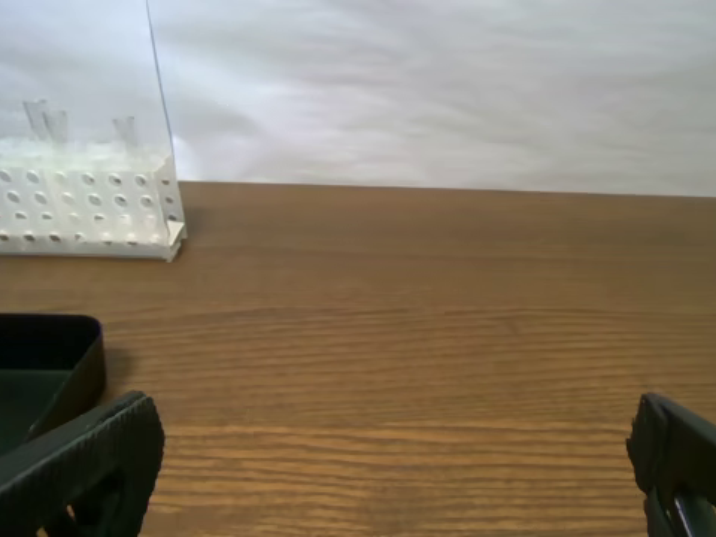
Q1. What is the current distance between the fingertips and the tray @ (11, 366)?
A1. 338 millimetres

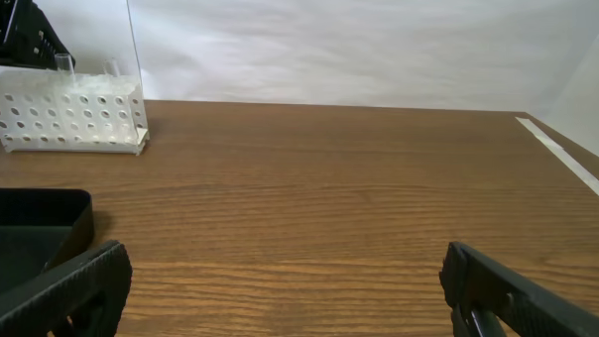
Q2. What is the current distance between the fingertips and the translucent white rack @ (59, 112)?
A2. 436 millimetres

